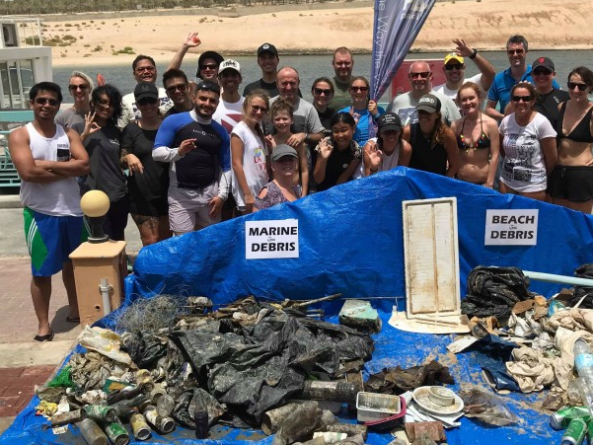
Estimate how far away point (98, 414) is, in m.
3.961
